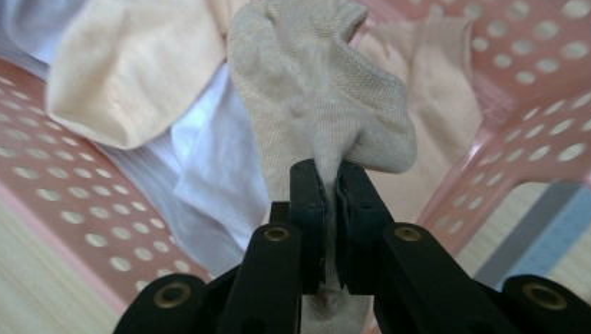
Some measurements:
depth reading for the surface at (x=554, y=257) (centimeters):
10.4
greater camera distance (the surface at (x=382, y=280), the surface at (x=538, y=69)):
surface at (x=538, y=69)
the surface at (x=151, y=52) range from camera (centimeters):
18.4
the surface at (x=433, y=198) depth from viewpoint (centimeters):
18.3
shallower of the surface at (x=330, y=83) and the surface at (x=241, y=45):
surface at (x=330, y=83)
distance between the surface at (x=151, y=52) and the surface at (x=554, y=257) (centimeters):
21.5
